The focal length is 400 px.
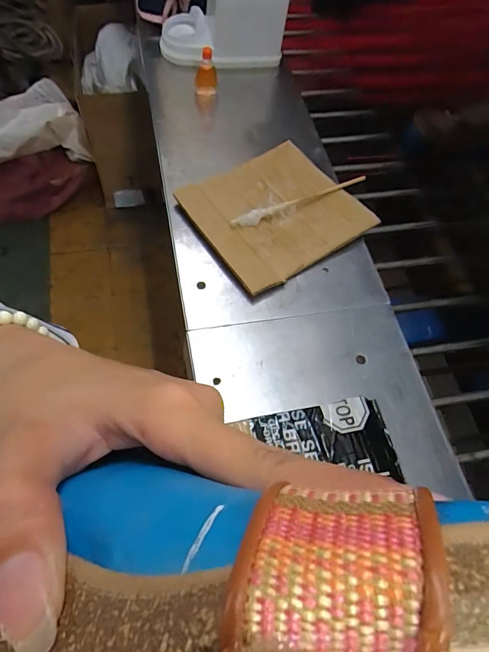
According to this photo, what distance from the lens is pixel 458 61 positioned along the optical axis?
91.8 centimetres

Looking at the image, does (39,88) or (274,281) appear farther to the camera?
(39,88)

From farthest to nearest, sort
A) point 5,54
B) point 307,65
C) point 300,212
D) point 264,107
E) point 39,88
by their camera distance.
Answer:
1. point 5,54
2. point 39,88
3. point 307,65
4. point 264,107
5. point 300,212

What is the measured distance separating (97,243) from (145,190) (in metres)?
0.258

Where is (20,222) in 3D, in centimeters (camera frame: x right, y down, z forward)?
(-85.2, -39.0, 147.7)

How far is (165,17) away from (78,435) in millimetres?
783

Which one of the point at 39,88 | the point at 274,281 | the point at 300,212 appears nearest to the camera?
the point at 274,281

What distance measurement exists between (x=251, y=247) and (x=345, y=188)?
15.8 centimetres

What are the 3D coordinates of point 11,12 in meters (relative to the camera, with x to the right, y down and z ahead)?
(-1.125, -1.503, 1.914)

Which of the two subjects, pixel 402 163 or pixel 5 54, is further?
pixel 5 54

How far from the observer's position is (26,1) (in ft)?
6.279

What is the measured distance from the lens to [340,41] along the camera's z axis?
32.87 inches

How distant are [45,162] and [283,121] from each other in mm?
1193

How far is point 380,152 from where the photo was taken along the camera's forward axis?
2.269 ft

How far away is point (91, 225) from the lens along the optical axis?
149.3 cm

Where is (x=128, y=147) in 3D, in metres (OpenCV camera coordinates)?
(-0.384, -0.581, 1.313)

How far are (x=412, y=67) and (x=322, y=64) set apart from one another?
8.86 inches

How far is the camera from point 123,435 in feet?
0.415

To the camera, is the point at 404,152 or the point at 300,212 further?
the point at 404,152

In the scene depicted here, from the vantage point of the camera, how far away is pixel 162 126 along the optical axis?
23.20 inches

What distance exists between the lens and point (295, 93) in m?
0.716

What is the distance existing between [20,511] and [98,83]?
147.4 centimetres

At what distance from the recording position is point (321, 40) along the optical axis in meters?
0.823
